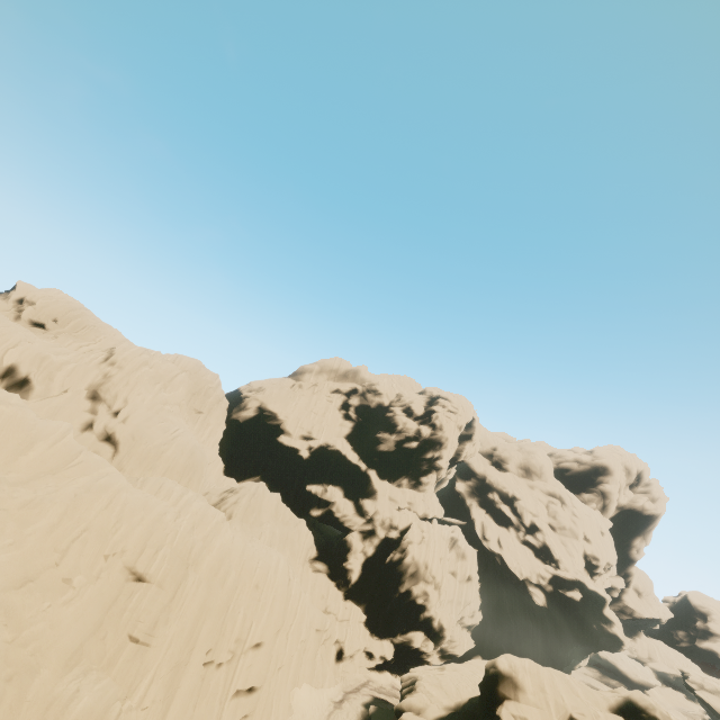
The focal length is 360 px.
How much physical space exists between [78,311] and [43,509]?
3577cm

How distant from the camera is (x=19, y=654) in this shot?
13422 mm

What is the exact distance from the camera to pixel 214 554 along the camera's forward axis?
2569 cm

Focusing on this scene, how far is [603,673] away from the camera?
71938mm

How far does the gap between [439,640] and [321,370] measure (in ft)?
147

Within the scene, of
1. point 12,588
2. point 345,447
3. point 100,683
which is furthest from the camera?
point 345,447

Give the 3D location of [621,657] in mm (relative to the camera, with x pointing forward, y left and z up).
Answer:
(73062, -53084, -60391)

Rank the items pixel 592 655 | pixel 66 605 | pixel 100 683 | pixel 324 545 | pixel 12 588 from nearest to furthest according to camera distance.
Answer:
pixel 12 588 → pixel 100 683 → pixel 66 605 → pixel 324 545 → pixel 592 655

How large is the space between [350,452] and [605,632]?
41.2 metres

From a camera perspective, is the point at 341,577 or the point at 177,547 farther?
the point at 341,577

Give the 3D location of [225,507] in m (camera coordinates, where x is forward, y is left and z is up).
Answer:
(37.03, 13.83, -15.22)

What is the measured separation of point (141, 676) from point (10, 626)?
287 inches

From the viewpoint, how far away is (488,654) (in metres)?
48.9

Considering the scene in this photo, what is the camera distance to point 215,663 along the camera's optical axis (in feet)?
80.9

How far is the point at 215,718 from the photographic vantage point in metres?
23.0

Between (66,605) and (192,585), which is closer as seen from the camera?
(66,605)

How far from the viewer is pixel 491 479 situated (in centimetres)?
7088

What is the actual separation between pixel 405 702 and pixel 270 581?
43.1 feet

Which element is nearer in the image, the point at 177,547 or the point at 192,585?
the point at 192,585

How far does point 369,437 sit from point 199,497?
2958 centimetres

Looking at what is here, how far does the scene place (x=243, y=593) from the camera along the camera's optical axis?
28094mm

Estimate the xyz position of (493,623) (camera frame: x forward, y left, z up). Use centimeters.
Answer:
(5038, -1865, -3692)

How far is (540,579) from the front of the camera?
52.8 meters
